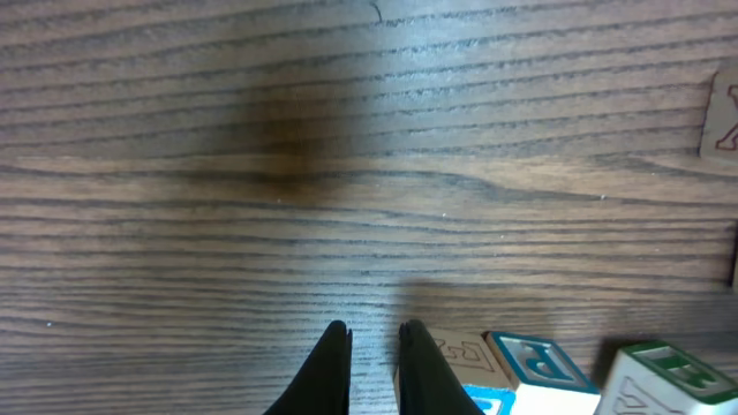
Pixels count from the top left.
the spot at pixel <510, 210> z-depth	13.1 cm
farther target (the spot at pixel <47, 197>, the spot at pixel <529, 308>)	the spot at pixel <529, 308>
viewer distance to the spot at pixel <324, 156>	12.1 cm
camera-to-spot at pixel <108, 386> distance	13.9 cm
measured depth of the spot at pixel <293, 188>	12.3 cm
